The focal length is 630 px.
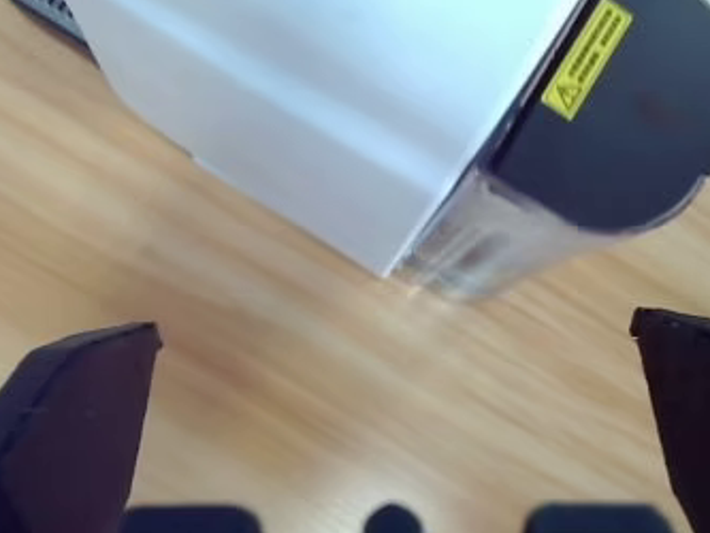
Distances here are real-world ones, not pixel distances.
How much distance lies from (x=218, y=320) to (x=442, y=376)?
13.0 cm

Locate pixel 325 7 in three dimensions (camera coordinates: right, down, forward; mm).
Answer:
(-8, -72, 191)

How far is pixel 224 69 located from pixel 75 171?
0.16 m

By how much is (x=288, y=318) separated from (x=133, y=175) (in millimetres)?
115

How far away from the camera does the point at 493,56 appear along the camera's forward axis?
17.6cm

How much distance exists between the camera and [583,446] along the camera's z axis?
0.36 m

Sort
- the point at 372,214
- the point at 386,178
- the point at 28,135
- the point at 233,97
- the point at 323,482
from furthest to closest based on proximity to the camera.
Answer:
1. the point at 28,135
2. the point at 323,482
3. the point at 372,214
4. the point at 233,97
5. the point at 386,178

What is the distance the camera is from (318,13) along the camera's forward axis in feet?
0.64

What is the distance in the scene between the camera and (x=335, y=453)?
1.125 ft

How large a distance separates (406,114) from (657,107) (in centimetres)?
8.8

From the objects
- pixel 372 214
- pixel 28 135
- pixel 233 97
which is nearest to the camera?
pixel 233 97

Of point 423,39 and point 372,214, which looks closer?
point 423,39

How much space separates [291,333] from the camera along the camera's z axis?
0.36m

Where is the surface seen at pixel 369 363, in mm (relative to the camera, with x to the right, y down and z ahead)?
(8, 55, 357)

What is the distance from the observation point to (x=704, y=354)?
0.10 meters

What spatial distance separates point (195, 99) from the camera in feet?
0.95

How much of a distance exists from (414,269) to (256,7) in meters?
0.17

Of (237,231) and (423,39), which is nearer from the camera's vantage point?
(423,39)

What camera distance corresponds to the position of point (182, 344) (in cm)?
34.7

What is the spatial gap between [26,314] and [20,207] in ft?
0.19

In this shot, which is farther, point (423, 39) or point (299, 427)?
point (299, 427)

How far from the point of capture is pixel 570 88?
8.53 inches

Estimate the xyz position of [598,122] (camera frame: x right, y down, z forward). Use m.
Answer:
(0.081, -0.047, 0.215)
